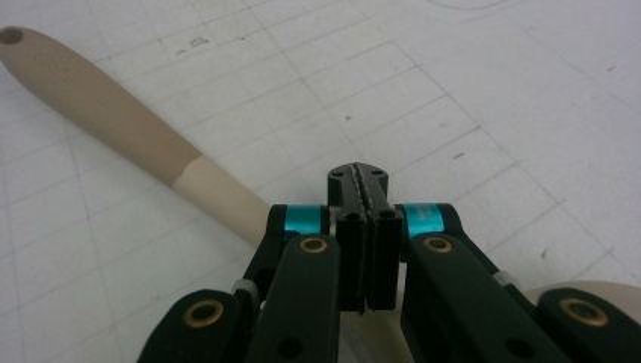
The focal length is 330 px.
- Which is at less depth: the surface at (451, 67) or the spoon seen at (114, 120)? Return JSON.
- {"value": "spoon seen at (114, 120)"}
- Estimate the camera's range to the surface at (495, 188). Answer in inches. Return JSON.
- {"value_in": 4.5}
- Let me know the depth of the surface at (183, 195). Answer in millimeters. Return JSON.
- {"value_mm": 114}
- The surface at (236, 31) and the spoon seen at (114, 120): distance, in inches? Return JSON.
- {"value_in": 2.8}
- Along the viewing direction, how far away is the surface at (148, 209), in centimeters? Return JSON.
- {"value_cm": 11.2}
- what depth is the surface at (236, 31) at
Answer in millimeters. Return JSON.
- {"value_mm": 157}
